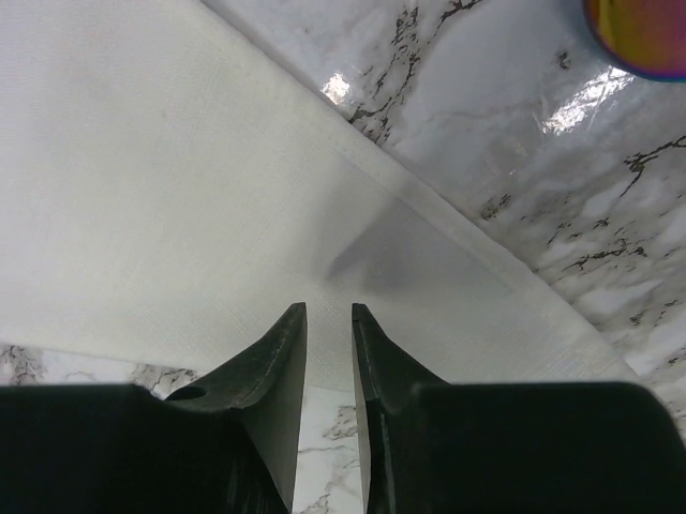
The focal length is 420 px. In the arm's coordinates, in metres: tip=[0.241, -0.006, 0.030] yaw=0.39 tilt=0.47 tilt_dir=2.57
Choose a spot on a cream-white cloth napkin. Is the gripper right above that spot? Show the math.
Cream-white cloth napkin: at (187, 195)
Spot straight below the gripper: (342, 289)
Gap right in the image ≈ -0.061 m
Gap up in the image ≈ 0.034 m
Image right, in the arm's axes = (cos(yaw), sin(yaw)) = (cos(0.39), sin(0.39)) = (0.925, 0.380)
Image up, in the arm's axes = (-sin(yaw), cos(yaw)) = (-0.380, 0.925)
Move = gap right · image right + gap up · image up = -0.061 · (0.925, 0.380) + 0.034 · (-0.380, 0.925) = (-0.069, 0.008) m
Target = tip + move = (0.241, -0.006) + (-0.069, 0.008) = (0.172, 0.002) m
Distance to move = √((-0.069)² + 0.008²) = 0.069 m
Lined up (within 0.02 m)? 0.069 ≥ 0.02, so no
